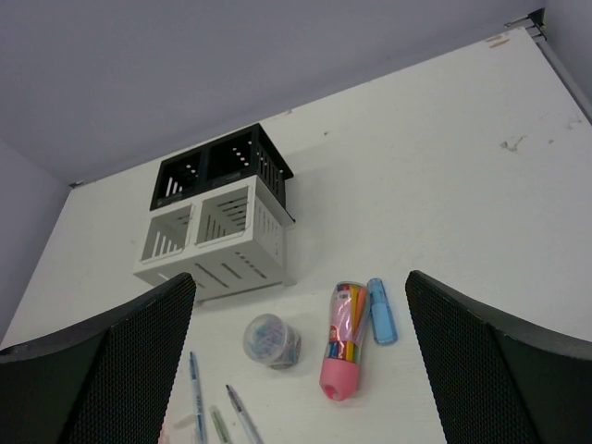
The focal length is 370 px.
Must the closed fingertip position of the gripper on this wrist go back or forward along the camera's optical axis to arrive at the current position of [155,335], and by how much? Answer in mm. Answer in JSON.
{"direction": "back", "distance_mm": 41}

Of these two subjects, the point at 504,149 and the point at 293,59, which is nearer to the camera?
the point at 504,149

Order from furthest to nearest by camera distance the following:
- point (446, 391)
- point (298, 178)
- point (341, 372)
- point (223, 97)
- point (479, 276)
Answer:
point (223, 97), point (298, 178), point (479, 276), point (341, 372), point (446, 391)

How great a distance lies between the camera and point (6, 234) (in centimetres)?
84.2

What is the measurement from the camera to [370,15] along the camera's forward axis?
2.118ft

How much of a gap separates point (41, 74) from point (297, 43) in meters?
0.53

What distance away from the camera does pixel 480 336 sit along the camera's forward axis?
0.295ft

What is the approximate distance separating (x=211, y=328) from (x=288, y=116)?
1.470 ft

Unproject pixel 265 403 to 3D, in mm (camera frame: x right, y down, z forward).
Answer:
(-47, 221, 454)

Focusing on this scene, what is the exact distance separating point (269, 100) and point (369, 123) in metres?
0.26

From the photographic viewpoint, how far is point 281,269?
495 millimetres

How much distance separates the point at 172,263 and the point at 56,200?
0.72 meters

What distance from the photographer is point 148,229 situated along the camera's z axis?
526 mm

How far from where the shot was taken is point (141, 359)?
9.9 cm

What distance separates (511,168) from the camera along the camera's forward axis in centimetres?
48.8

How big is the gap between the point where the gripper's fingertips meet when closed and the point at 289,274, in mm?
398

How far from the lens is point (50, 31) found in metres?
0.66

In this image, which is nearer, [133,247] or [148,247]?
[148,247]

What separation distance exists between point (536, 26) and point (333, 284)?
0.57 meters

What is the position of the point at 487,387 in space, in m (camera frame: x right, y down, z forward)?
(0.044, 0.038, 0.086)

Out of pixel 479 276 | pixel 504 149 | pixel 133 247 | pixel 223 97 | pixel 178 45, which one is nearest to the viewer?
pixel 479 276

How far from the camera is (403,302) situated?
17.80 inches

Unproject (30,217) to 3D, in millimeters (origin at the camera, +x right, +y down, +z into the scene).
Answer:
(-686, -25, 905)

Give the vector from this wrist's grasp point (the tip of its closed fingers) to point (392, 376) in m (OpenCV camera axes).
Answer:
(0.103, 0.151, 0.263)

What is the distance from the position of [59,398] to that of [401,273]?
444 millimetres

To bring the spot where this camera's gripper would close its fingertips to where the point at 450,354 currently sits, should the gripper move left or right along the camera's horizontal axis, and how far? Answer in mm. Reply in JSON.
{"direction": "right", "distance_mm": 45}

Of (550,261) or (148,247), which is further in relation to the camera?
(148,247)
